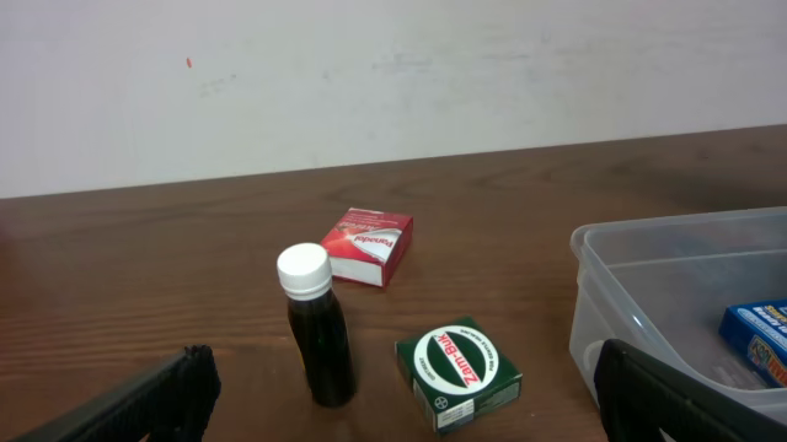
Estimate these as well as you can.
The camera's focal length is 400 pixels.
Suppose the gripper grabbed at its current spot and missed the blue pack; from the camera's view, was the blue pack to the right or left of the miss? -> right
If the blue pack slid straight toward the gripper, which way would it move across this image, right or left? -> left
